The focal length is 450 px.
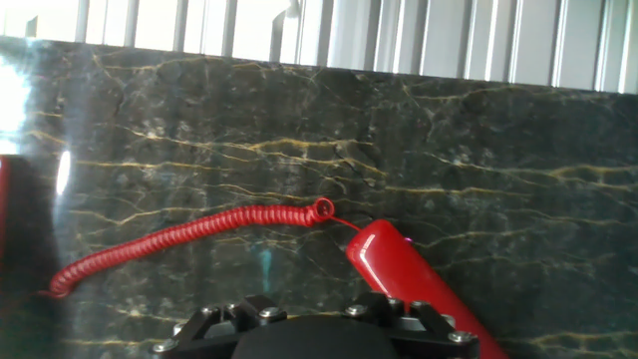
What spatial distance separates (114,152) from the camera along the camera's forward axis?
372mm

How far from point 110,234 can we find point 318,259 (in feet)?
0.568

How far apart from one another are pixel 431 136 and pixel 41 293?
349mm

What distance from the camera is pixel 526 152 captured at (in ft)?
1.281

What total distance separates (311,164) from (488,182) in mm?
154

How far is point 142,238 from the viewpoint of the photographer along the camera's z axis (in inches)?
14.31

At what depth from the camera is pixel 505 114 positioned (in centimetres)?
38.9

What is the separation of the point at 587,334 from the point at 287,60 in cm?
35.2

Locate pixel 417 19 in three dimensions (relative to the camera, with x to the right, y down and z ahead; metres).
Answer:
(0.082, -0.133, 0.387)

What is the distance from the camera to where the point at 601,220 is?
0.394m

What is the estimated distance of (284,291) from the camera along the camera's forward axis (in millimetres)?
380

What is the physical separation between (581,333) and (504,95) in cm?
21.8

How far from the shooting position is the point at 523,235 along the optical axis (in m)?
0.391

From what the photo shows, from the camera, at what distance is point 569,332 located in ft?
1.291

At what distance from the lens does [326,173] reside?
0.382 meters

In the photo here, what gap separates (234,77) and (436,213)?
20.6cm

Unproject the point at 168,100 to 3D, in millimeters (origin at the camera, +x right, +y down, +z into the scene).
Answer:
(-127, -62, 374)

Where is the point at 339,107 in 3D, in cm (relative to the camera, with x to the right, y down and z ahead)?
(1.5, -5.8, 38.2)

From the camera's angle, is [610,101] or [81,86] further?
[610,101]
